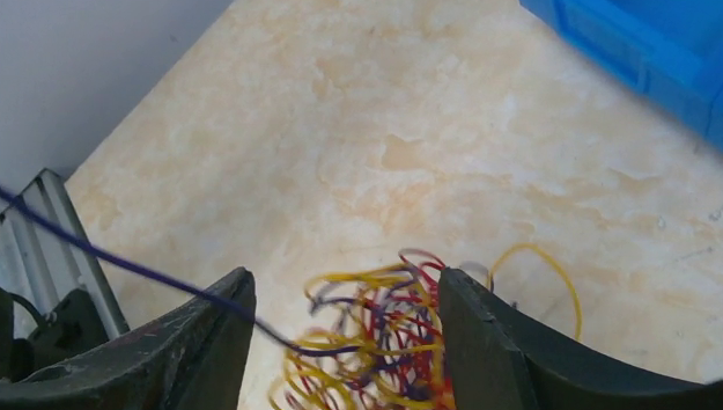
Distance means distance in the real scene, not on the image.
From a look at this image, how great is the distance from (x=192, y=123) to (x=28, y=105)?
0.20m

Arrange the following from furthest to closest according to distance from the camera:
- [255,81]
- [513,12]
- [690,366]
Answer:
[255,81] > [513,12] > [690,366]

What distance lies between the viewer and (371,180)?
1.168 ft

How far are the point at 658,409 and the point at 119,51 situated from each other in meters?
0.62

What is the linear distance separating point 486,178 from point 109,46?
457 mm

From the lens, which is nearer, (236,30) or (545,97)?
(545,97)

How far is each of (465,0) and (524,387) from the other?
0.37m

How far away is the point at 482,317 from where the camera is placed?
103mm

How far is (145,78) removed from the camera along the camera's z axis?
590mm

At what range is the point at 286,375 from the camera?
0.32 metres

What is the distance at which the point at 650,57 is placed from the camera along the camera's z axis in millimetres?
243

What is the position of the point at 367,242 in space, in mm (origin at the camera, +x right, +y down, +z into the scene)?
(4, 25, 335)

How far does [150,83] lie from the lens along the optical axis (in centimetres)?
59.9

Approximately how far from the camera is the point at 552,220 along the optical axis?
0.933ft

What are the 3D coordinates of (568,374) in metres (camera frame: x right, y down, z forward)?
(0.030, 0.024, 0.071)

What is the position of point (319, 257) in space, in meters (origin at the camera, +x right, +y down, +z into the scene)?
(-0.029, 0.036, 0.347)

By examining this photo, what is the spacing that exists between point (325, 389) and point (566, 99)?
232mm

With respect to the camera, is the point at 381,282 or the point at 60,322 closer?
the point at 381,282

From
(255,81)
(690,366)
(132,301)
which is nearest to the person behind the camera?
(690,366)

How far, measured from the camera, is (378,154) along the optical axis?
14.34 inches

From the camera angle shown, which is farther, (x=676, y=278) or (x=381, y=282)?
(x=381, y=282)

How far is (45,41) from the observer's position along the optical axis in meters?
0.51

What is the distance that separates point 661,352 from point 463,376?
0.546ft
